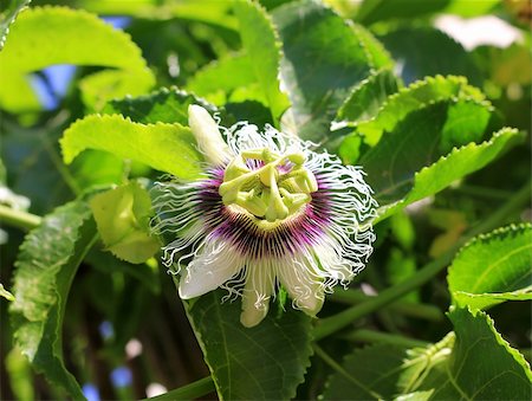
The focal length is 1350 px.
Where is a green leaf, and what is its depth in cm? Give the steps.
Position in the image: (453, 168)
Edge pixels: (378, 211), (518, 131)
Apparent size = √((518 - 378)² + (211 - 131)²) = 161 px
Actual size ≈ 4.9 cm
Distance from the camera = focal length · actual size / apparent size = 1350 · 4.9 / 161 = 41.1 cm
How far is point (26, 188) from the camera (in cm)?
52.0
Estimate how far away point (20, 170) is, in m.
0.538
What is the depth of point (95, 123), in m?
0.399
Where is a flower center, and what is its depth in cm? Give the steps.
Position in the image: (267, 183)
Edge pixels: (224, 182), (317, 185)
Apparent size = √((317 - 224)² + (185 - 182)²) = 93 px
Actual size ≈ 2.7 cm
Distance from the camera = focal length · actual size / apparent size = 1350 · 2.7 / 93 = 39.2 cm
